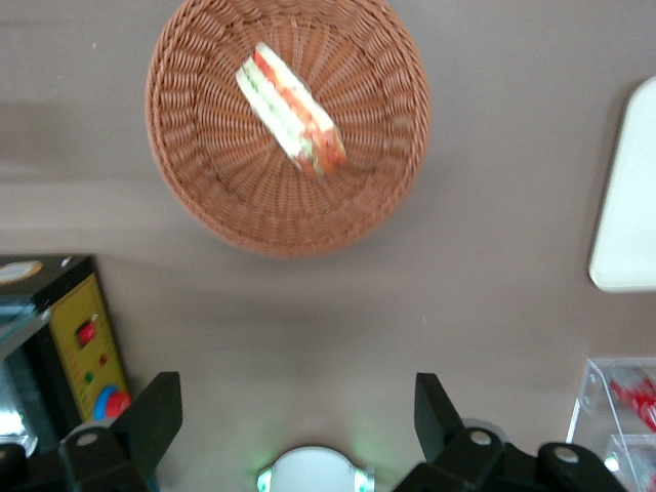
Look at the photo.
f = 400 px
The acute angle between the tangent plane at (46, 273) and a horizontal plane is 89°.
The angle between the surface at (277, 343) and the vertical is 90°.
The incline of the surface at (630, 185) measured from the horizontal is 0°.
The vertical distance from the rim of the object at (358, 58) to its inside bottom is 44 millimetres.
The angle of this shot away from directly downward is 22°.
